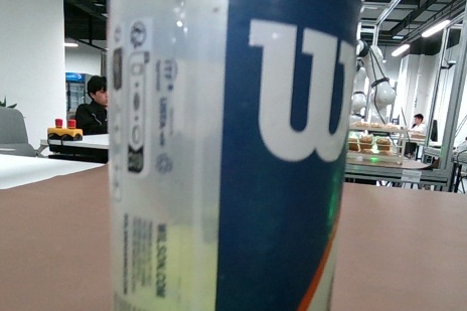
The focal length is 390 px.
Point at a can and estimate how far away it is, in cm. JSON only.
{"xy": [231, 51], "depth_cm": 8.4}
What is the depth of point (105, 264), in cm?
43.7
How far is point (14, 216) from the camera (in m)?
0.59
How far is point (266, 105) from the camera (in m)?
0.09
